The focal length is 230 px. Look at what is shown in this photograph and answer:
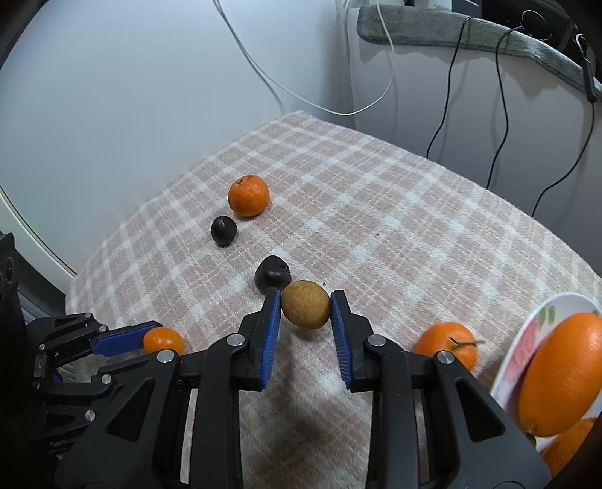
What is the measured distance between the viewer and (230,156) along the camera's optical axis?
0.291 meters

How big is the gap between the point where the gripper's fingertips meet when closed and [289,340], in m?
0.029

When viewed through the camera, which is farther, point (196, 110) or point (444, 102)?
point (444, 102)

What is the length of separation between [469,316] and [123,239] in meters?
0.354

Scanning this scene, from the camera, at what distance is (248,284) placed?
165 mm

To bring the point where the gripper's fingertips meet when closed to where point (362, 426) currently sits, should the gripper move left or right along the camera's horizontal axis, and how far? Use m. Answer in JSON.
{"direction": "right", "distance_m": 0.032}

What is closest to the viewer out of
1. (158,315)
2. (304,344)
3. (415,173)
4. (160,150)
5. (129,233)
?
(304,344)

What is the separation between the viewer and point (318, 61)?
0.340 metres

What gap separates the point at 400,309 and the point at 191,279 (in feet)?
0.521

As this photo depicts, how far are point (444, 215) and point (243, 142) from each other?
27.6 cm

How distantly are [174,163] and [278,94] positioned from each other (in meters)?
0.204

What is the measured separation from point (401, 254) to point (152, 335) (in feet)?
0.595

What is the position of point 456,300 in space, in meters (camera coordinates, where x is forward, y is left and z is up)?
(0.128, -0.104, -0.043)

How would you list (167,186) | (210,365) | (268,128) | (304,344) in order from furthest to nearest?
(268,128) > (167,186) > (304,344) > (210,365)

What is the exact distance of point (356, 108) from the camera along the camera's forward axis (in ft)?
1.477

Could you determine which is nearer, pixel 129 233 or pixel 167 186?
pixel 129 233

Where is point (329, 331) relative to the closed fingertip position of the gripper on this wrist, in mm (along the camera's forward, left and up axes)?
(6, -15, -21)

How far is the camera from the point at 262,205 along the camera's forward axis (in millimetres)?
202

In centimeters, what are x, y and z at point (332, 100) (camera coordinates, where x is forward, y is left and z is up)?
(42.0, -6.2, 28.7)

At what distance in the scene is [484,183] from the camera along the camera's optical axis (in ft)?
1.074

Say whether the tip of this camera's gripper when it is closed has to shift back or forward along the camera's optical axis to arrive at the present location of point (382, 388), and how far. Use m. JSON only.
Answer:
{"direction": "back", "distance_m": 0.075}

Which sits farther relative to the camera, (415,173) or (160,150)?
(160,150)

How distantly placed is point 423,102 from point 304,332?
1.384 feet

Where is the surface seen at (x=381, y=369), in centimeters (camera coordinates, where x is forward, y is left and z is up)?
(6.3, -2.5, -4.3)

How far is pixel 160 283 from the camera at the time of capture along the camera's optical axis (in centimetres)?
17.4

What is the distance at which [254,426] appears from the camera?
98mm

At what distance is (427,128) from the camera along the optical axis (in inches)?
14.15
